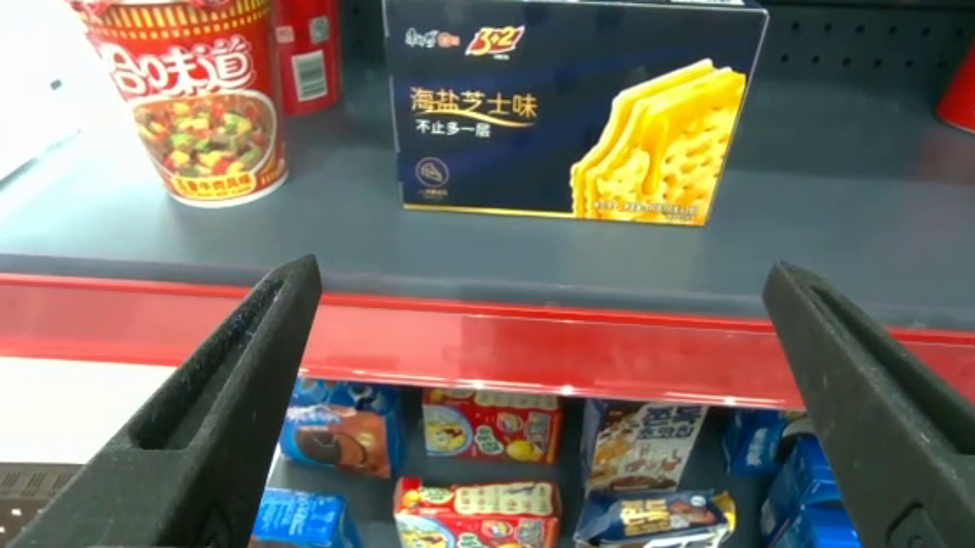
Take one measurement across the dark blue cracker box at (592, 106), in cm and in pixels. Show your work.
Actual span ≈ 15.1 cm
Edge pixels: (392, 106), (741, 106)
Apparent span = 741 − 392 = 349 px
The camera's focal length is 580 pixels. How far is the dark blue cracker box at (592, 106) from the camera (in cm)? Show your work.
Distance from the camera = focal length × actual span ÷ apparent span = 580 × 15.1 ÷ 349 = 25.1 cm
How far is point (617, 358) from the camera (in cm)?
23.9
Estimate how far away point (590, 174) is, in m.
0.265
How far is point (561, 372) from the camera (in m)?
0.243
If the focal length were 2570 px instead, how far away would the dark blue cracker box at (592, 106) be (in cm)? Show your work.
Distance from the camera = focal length × actual span ÷ apparent span = 2570 × 15.1 ÷ 349 = 111.2 cm
